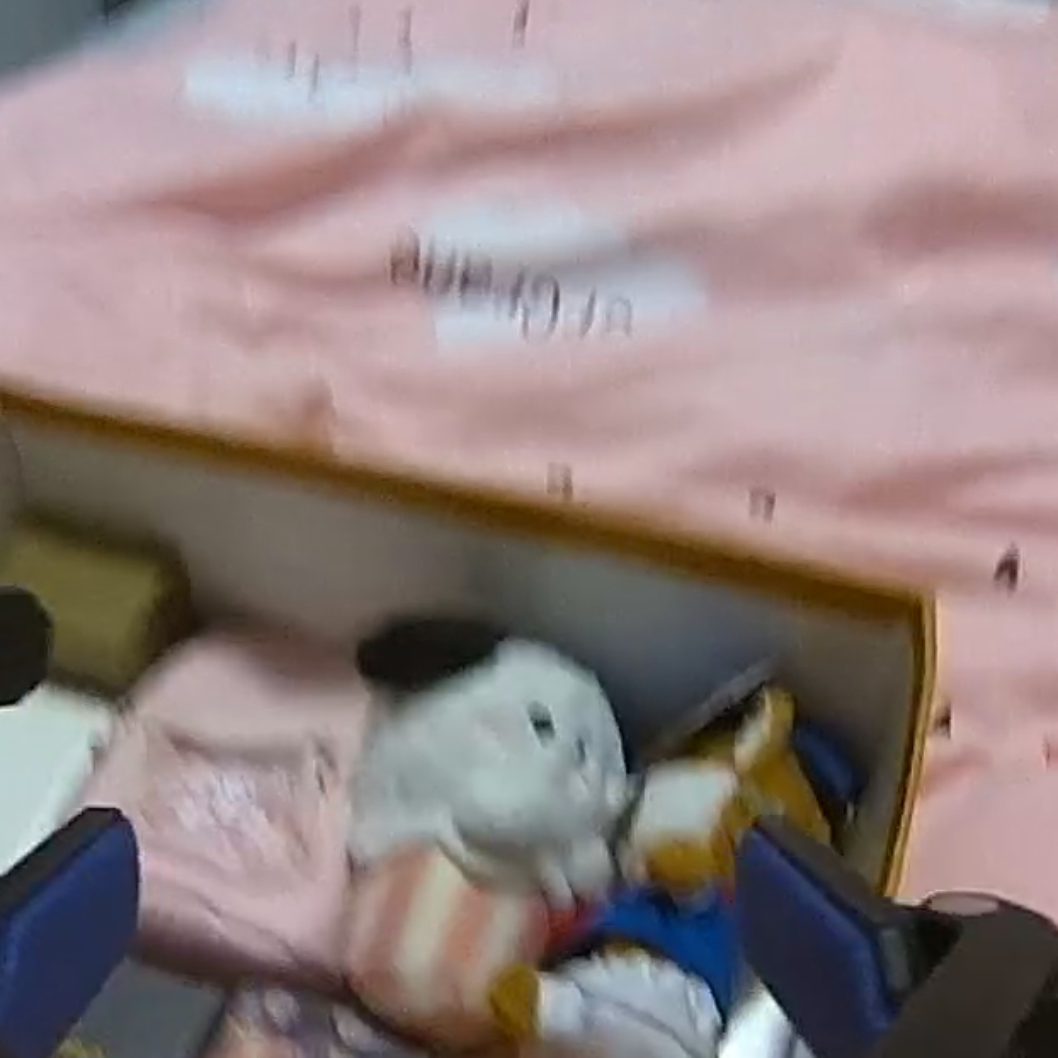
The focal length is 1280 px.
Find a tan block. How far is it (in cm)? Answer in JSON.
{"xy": [99, 587], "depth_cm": 39.4}
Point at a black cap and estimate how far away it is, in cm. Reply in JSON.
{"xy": [427, 652], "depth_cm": 34.0}
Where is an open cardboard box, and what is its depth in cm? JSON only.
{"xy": [910, 732], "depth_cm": 28.5}
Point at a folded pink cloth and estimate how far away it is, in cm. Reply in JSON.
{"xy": [235, 800], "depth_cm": 35.7}
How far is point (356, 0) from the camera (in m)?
0.86
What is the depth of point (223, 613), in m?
0.41
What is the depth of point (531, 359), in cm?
53.3
